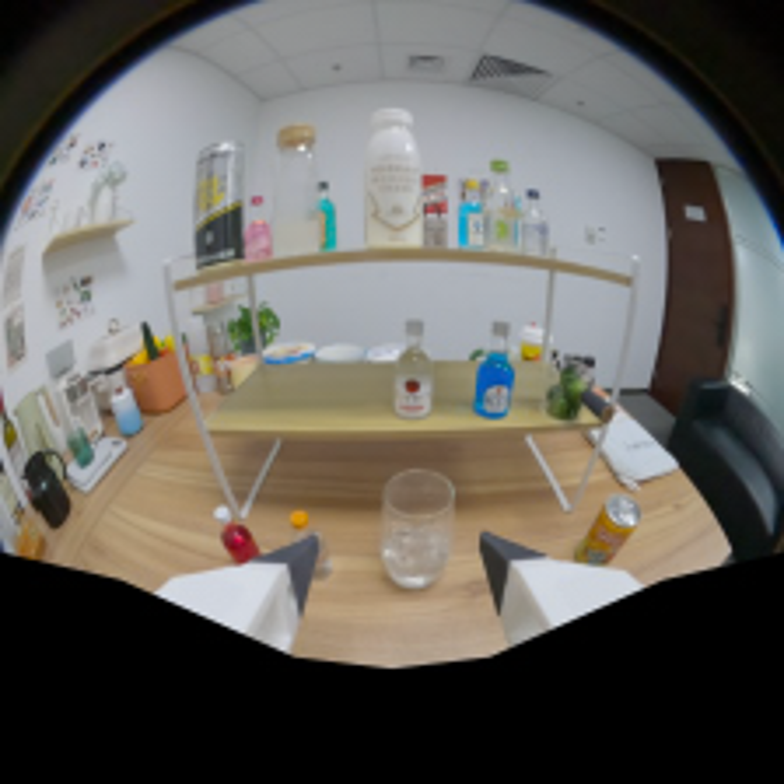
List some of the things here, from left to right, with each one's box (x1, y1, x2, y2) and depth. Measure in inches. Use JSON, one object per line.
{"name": "two-tier wooden shelf", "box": [164, 248, 637, 518], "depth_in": 14.3}
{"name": "black tall can", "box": [196, 140, 245, 270], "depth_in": 7.6}
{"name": "small red bottle", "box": [214, 508, 259, 564], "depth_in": 10.8}
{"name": "glass jar with lid", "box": [273, 122, 322, 256], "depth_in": 8.6}
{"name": "blue liquor bottle", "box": [318, 182, 336, 252], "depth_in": 12.5}
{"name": "white bottle", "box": [364, 108, 424, 248], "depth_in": 8.9}
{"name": "clear drinking glass", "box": [382, 469, 455, 588], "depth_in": 11.9}
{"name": "clear liquor bottle", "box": [392, 318, 434, 420], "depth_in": 11.5}
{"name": "blue liquor bottle", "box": [458, 178, 483, 248], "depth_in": 12.3}
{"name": "blue liquor bottle", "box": [472, 322, 514, 420], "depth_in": 11.5}
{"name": "clear liquor bottle", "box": [483, 161, 518, 252], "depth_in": 8.7}
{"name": "white bottle", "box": [518, 189, 550, 256], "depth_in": 12.5}
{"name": "orange soda can", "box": [574, 494, 640, 564], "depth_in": 9.3}

